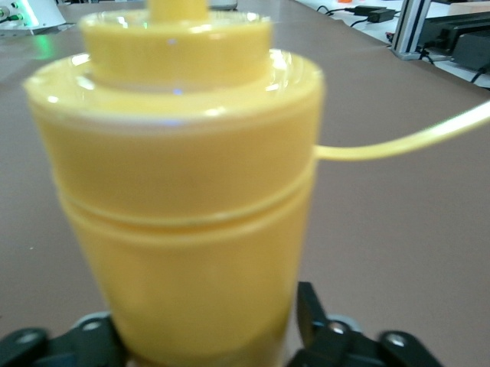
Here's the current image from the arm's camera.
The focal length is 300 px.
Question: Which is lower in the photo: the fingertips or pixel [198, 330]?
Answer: pixel [198, 330]

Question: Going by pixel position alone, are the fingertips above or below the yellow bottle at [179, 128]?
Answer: below

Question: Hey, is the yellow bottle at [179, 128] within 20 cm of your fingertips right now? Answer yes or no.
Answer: yes

